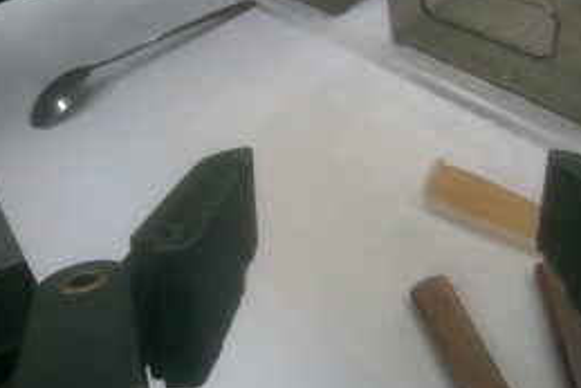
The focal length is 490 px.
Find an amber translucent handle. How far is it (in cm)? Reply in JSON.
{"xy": [481, 200], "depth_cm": 21.4}
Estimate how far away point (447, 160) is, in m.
0.249
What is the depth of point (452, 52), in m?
0.292
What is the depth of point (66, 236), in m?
0.246
